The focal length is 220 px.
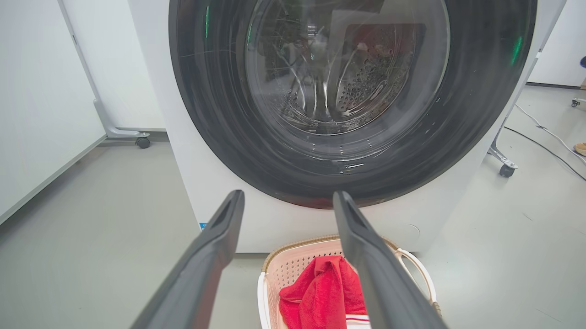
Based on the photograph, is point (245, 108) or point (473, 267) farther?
point (473, 267)

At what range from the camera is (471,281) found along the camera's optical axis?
54.3 cm

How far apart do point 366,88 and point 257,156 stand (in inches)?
8.75

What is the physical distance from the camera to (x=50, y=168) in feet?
2.40

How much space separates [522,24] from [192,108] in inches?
17.37

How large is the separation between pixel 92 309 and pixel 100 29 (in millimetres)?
946

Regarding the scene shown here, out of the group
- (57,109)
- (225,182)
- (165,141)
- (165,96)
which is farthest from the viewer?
(165,141)

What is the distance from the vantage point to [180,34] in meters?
0.28

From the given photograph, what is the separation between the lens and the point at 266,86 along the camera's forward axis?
0.36 m

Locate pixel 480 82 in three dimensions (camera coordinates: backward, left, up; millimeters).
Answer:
(-301, -264, 132)

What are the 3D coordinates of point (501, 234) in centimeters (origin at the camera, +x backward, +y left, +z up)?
(-67.3, -65.3, -18.2)

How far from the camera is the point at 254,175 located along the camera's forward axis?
39.0 centimetres

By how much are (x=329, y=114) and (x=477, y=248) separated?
1.995 ft

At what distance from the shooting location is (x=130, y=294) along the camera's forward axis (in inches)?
19.52

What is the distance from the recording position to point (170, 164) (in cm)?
94.7

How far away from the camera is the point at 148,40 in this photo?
30.5 centimetres

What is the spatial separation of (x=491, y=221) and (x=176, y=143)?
947 mm

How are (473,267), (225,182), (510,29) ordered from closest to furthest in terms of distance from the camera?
(510,29), (225,182), (473,267)

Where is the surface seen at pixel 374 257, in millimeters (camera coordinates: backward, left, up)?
(-68, -25, -25)

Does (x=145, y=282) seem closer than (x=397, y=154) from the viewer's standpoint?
No

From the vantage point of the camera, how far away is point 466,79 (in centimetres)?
30.7

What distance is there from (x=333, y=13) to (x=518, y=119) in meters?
1.95

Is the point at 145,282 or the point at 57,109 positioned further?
the point at 57,109
